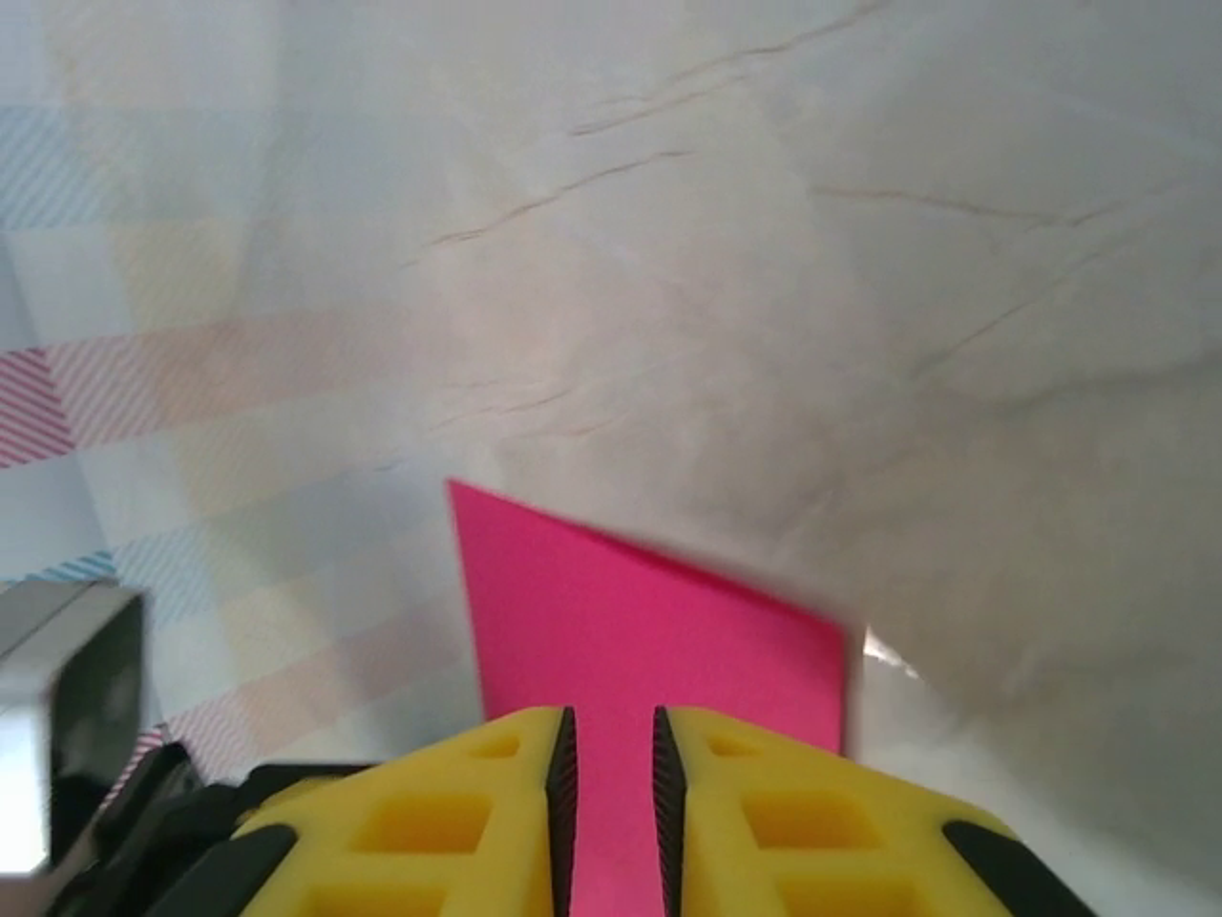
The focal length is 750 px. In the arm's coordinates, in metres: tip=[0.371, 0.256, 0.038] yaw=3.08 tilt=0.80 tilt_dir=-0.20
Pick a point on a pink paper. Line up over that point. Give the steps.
Pink paper: at (596, 625)
Going straight down, the gripper lands at: (745, 652)
Error right in the picture ~ -0.031 m
Error up in the picture ~ -0.010 m (measured in the arm's xy plane; from this camera angle, the point appears above the landing spot)
Picture right, in the arm's axes = (cos(yaw), sin(yaw)) = (cos(3.08), sin(3.08)) = (-0.998, 0.062)
Picture up, in the arm's axes = (-sin(yaw), cos(yaw)) = (-0.062, -0.998)
Move = error right * picture right + error up * picture up = -0.031 * (-0.998, 0.062) + (-0.010) * (-0.062, -0.998) = (0.032, 0.008) m
Goal = tip + move = (0.371, 0.256) + (0.032, 0.008) = (0.403, 0.264) m
Distance to move = sqrt(0.032**2 + 0.008**2) = 0.033 m
Lined up to begin with (within 0.02 m)? 0.033 >= 0.02, so no
